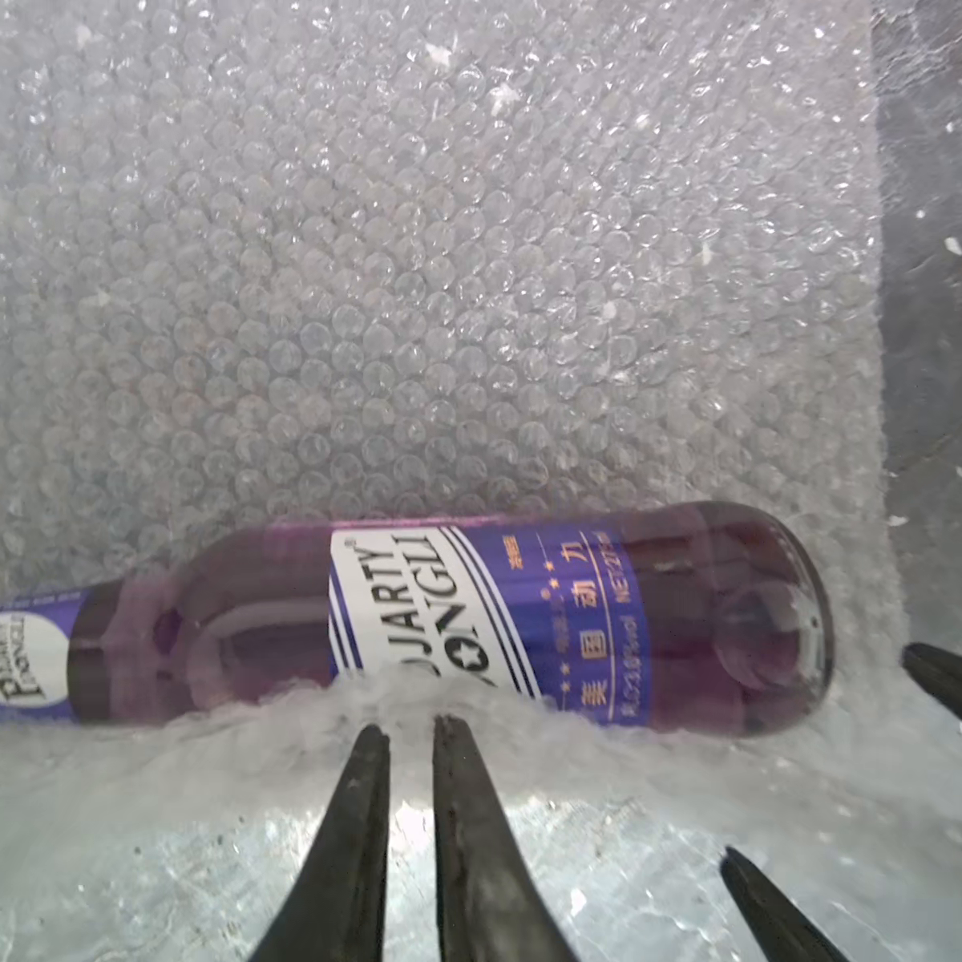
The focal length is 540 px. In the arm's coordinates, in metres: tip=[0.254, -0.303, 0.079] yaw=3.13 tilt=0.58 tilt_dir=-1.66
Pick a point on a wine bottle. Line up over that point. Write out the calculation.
Wine bottle: pixel (477, 615)
Where the gripper would land: (399, 667)
Gap right in the picture ≈ 0.012 m
Gap up in the picture ≈ 0.024 m
Picture right, in the arm's axes = (cos(yaw), sin(yaw)) = (cos(3.13), sin(3.13)) = (-1.000, 0.012)
Picture up, in the arm's axes = (-sin(yaw), cos(yaw)) = (-0.012, -1.000)
Move = gap right · picture right + gap up · picture up = 0.012 · (-1.000, 0.012) + 0.024 · (-0.012, -1.000) = (-0.012, -0.024) m
Target = tip + move = (0.254, -0.303) + (-0.012, -0.024) = (0.242, -0.327) m
Distance to move = √((-0.012)² + (-0.024)²) = 0.027 m
Lined up to begin with (within 0.02 m)? 0.027 ≥ 0.02, so no
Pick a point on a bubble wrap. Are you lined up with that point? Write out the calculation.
Bubble wrap: pixel (354, 291)
Where the gripper would land: (399, 667)
Gap right in the picture ≈ -0.014 m
Gap up in the picture ≈ 0.107 m
Picture right, in the arm's axes = (cos(yaw), sin(yaw)) = (cos(3.13), sin(3.13)) = (-1.000, 0.012)
Picture up, in the arm's axes = (-sin(yaw), cos(yaw)) = (-0.012, -1.000)
Move = gap right · picture right + gap up · picture up = -0.014 · (-1.000, 0.012) + 0.107 · (-0.012, -1.000) = (0.013, -0.107) m
Target = tip + move = (0.254, -0.303) + (0.013, -0.107) = (0.267, -0.410) m
Distance to move = √(0.013² + (-0.107)²) = 0.108 m
Lined up (within 0.02 m)? 0.108 ≥ 0.02, so no
